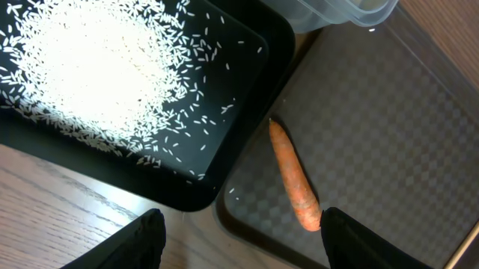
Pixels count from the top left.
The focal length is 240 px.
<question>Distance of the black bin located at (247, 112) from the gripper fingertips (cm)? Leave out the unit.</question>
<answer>15.5</answer>
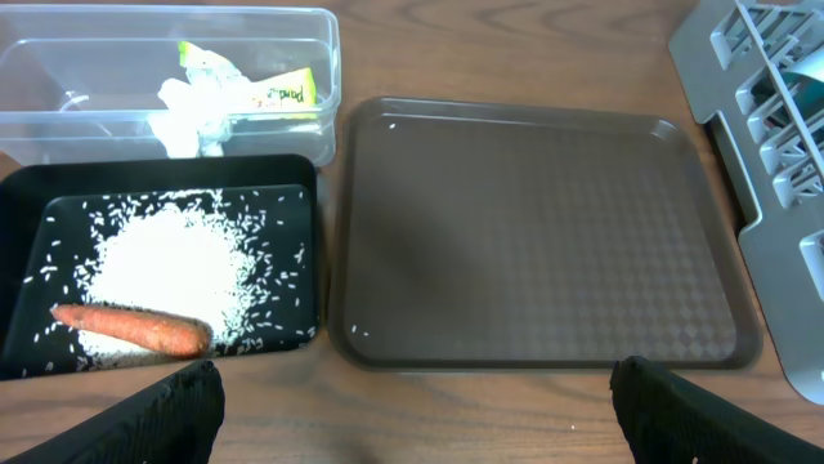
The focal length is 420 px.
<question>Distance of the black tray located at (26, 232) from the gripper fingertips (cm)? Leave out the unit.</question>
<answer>45.0</answer>
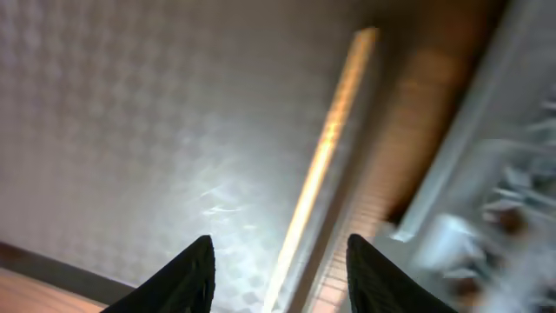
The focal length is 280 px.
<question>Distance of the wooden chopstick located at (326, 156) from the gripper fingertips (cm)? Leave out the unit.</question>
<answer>10.7</answer>
